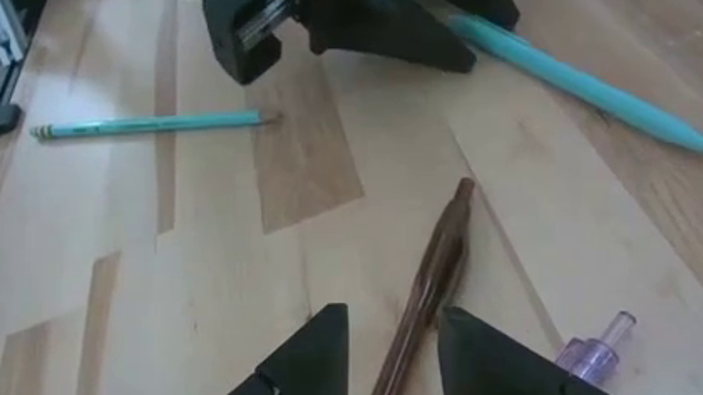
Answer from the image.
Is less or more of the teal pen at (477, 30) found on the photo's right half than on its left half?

more

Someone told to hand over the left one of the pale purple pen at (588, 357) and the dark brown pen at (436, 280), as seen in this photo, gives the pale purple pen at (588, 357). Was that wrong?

yes

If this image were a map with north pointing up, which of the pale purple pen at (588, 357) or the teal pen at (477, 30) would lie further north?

the teal pen

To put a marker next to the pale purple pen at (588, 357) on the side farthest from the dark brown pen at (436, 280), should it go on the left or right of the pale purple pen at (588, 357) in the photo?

right

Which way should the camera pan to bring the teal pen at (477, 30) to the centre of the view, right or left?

right

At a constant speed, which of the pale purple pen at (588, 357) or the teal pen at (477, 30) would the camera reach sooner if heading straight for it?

the pale purple pen

